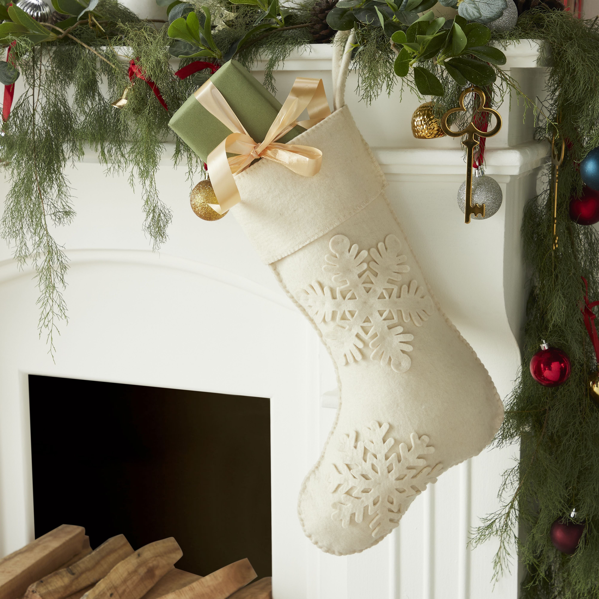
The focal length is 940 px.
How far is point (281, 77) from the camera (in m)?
1.048
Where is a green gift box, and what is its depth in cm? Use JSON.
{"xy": [240, 103], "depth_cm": 95.8}
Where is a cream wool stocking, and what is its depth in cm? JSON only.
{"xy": [365, 334], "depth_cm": 97.9}
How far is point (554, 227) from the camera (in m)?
1.038
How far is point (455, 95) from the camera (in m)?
0.980
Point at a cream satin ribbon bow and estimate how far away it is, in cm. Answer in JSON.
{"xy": [266, 147], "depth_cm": 95.2}
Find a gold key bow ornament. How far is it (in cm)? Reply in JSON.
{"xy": [471, 143], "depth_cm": 95.8}
